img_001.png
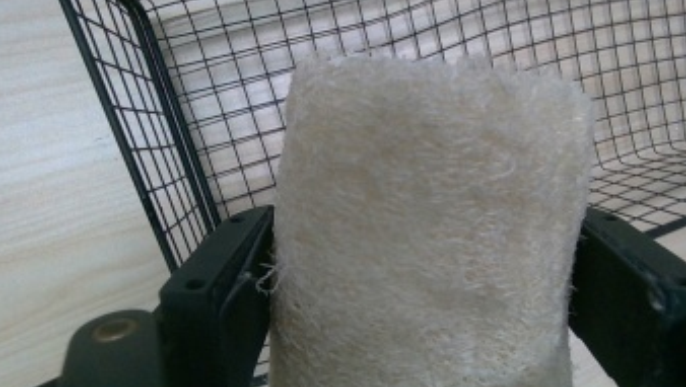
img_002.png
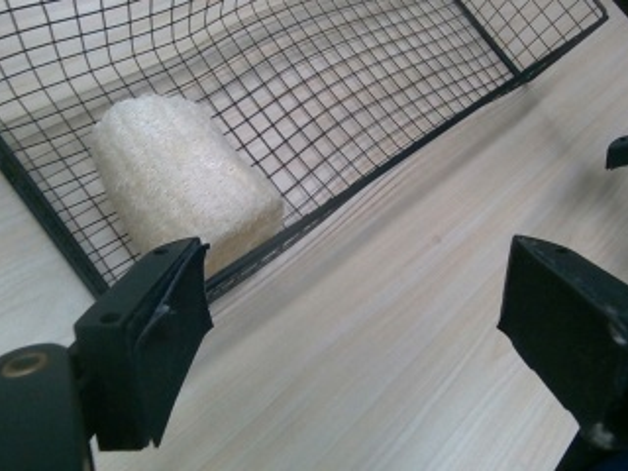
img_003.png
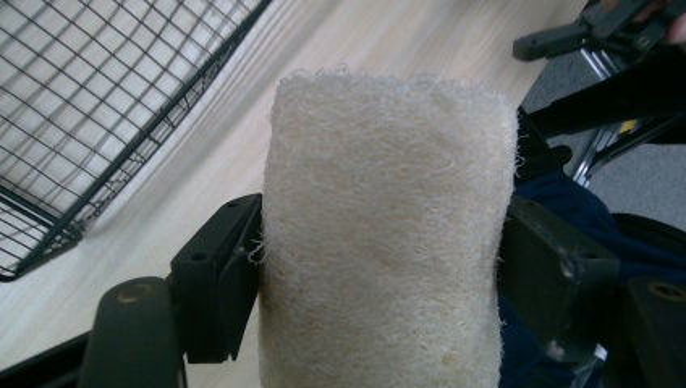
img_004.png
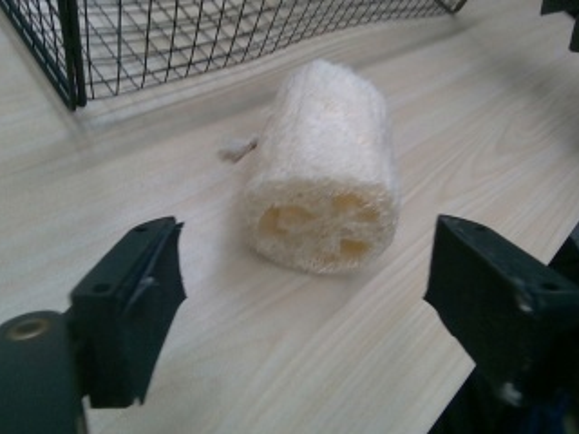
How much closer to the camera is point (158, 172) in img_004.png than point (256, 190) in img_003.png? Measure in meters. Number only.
0.06
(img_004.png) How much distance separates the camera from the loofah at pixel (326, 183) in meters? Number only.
0.14
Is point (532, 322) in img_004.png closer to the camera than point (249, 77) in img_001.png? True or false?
True.
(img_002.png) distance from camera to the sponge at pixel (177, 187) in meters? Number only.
0.17
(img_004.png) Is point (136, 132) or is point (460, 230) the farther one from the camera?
point (136, 132)
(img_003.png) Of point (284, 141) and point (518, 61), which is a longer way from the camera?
point (518, 61)
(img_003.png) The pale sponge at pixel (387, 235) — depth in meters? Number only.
0.07
